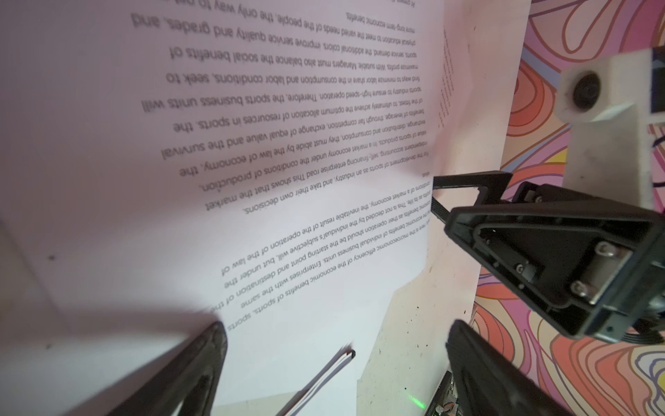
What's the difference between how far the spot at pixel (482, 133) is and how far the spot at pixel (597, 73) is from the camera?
About 18.6 centimeters.
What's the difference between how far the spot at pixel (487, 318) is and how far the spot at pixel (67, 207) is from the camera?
About 57.2 centimeters.
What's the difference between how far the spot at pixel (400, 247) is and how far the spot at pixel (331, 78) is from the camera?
About 8.9 centimeters.
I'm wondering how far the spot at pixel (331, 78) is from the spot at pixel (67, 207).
About 10.4 centimeters.
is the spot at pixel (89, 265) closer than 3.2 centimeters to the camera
Nope.
